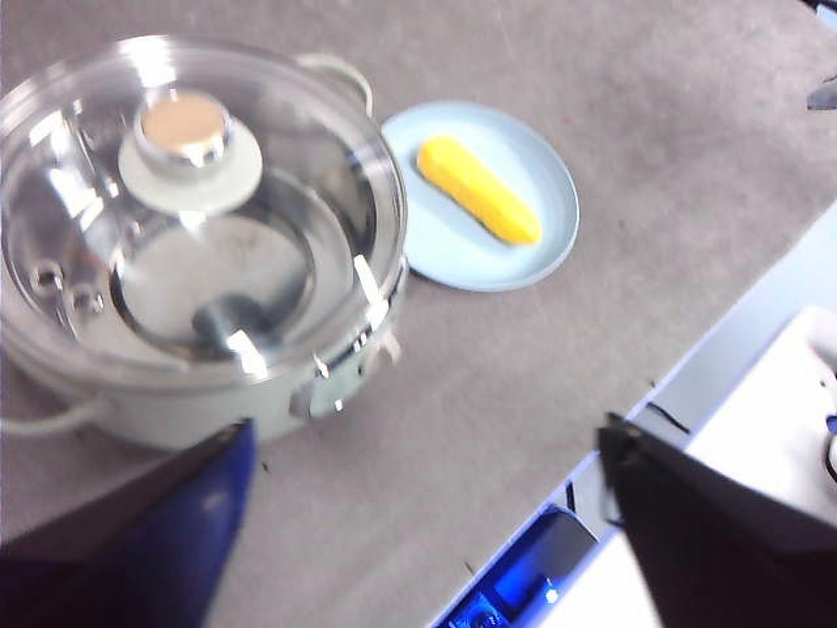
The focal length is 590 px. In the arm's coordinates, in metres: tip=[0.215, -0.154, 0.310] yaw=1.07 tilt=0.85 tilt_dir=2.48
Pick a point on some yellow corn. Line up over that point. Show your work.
Yellow corn: at (478, 190)
Where the gripper would land: (352, 563)
Offset right in the image ≈ 0.091 m
Offset up in the image ≈ 0.297 m
Image right, in the arm's axes = (cos(yaw), sin(yaw)) = (cos(1.07), sin(1.07)) = (0.480, 0.877)
Image up, in the arm's axes = (-sin(yaw), cos(yaw)) = (-0.877, 0.480)
Move = offset right * image right + offset up * image up = 0.091 * (0.480, 0.877) + 0.297 * (-0.877, 0.480) = (-0.217, 0.222) m
Target = tip + move = (0.215, -0.154) + (-0.217, 0.222) = (-0.002, 0.068) m
Distance to move = sqrt((-0.217)^2 + 0.222^2) = 0.310 m
Lined up before moving (within 0.02 m)? 0.310 >= 0.02, so no
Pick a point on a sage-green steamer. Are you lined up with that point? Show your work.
Sage-green steamer: at (158, 407)
Where the gripper would land: (352, 563)
Offset right in the image ≈ -0.109 m
Offset up in the image ≈ 0.064 m
Image right, in the arm's axes = (cos(yaw), sin(yaw)) = (cos(1.07), sin(1.07)) = (0.480, 0.877)
Image up, in the arm's axes = (-sin(yaw), cos(yaw)) = (-0.877, 0.480)
Move = offset right * image right + offset up * image up = -0.109 * (0.480, 0.877) + 0.064 * (-0.877, 0.480) = (-0.108, -0.065) m
Target = tip + move = (0.215, -0.154) + (-0.108, -0.065) = (0.107, -0.219) m
Distance to move = sqrt((-0.108)^2 + (-0.065)^2) = 0.126 m
Lined up (within 0.02 m)? 0.126 >= 0.02, so no
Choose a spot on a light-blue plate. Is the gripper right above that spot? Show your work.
Light-blue plate: at (543, 241)
Where the gripper would land: (352, 563)
Offset right in the image ≈ 0.157 m
Offset up in the image ≈ 0.268 m
Image right, in the arm's axes = (cos(yaw), sin(yaw)) = (cos(1.07), sin(1.07)) = (0.480, 0.877)
Image up, in the arm's axes = (-sin(yaw), cos(yaw)) = (-0.877, 0.480)
Move = offset right * image right + offset up * image up = 0.157 * (0.480, 0.877) + 0.268 * (-0.877, 0.480) = (-0.160, 0.266) m
Target = tip + move = (0.215, -0.154) + (-0.160, 0.266) = (0.055, 0.112) m
Distance to move = sqrt((-0.160)^2 + 0.266^2) = 0.310 m
Lined up (within 0.02 m)? 0.310 >= 0.02, so no
